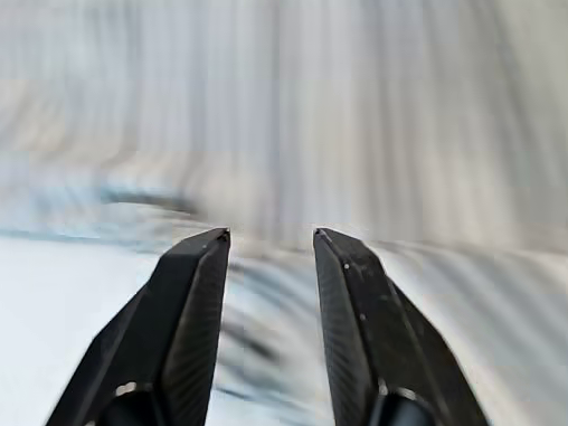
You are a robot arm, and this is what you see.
In camera coordinates, the surface at (183, 325) has a depth of 6cm.
Judging by eye, the surface at (176, 329) is 6cm from the camera.
The surface at (176, 329) and the surface at (376, 320) sit about 4cm from each other.
The distance from the camera to the surface at (193, 310) is 7cm.
Measured from the camera, the surface at (332, 242) is 8cm away.
